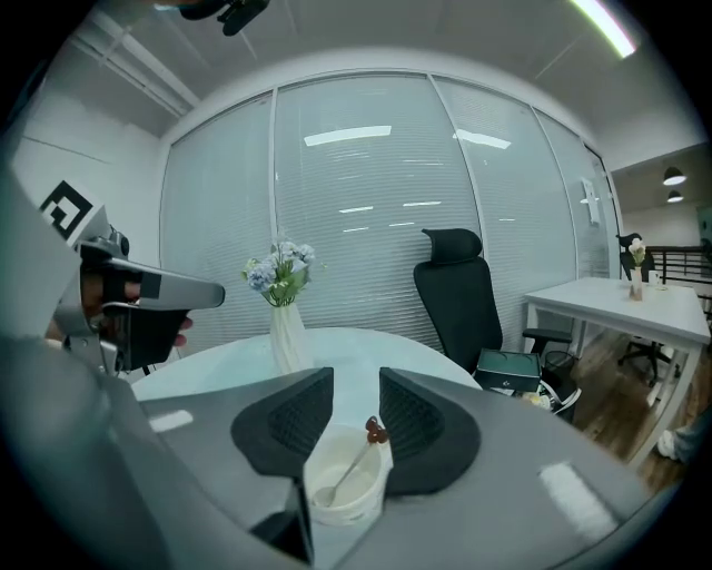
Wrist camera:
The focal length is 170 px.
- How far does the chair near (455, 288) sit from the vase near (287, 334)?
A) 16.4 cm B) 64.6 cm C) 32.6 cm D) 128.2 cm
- B
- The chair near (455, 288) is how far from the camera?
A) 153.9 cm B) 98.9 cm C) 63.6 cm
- C
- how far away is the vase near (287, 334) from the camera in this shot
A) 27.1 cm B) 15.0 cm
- A
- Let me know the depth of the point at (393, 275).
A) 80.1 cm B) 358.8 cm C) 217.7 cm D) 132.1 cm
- A
